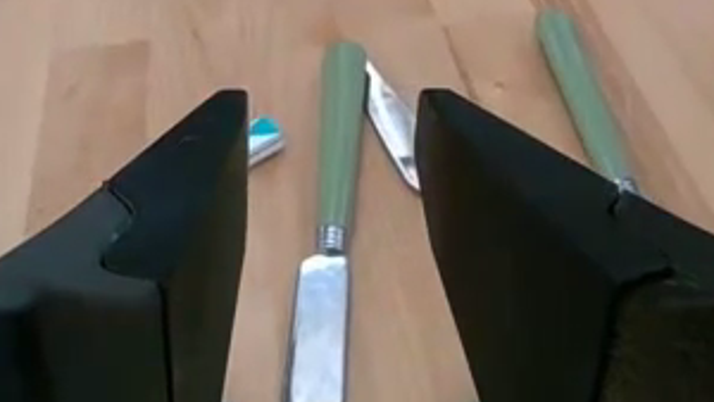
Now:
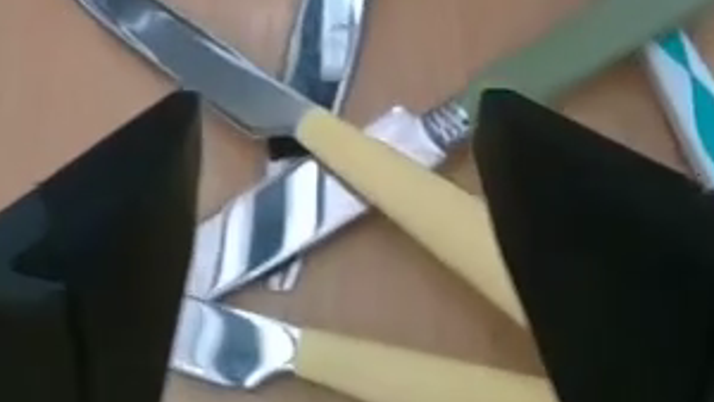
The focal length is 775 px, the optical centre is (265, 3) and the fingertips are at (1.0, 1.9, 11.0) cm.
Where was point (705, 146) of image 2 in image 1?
out of view
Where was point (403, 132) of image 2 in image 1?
out of view
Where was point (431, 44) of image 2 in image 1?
[405, 386]
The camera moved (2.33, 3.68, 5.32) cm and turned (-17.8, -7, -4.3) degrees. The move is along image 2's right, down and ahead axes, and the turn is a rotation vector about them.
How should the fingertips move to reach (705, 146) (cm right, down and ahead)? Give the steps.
Same point in image 1: out of view, so can't triangulate
Estimated depth ≈ 17.4 cm
Right of the camera = (x - centre x) * depth / focal length = (705 - 265) * 17.4 / 775 = 9.9 cm
Down from the camera = (y - centre y) * depth / focal length = (146 - 3) * 17.4 / 775 = 3.2 cm
From the fingertips = (right, down, depth) - fingertips = (9.9, 3.2, 17.4) - (1.0, 1.9, 11.0) = (8.9, 1.3, 6.4) cm
Would the fingertips close on that exact spot? no
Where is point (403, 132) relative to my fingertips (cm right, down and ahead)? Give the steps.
Same point in image 1: out of view, so can't triangulate
Estimated depth ≈ 18.7 cm
Right of the camera = (x - centre x) * depth / focal length = (403 - 265) * 18.7 / 775 = 3.3 cm
Down from the camera = (y - centre y) * depth / focal length = (132 - 3) * 18.7 / 775 = 3.1 cm
From the fingertips = (right, down, depth) - fingertips = (3.3, 3.1, 18.7) - (1.0, 1.9, 11.0) = (2.3, 1.2, 7.7) cm
Would the fingertips close on that exact spot? no
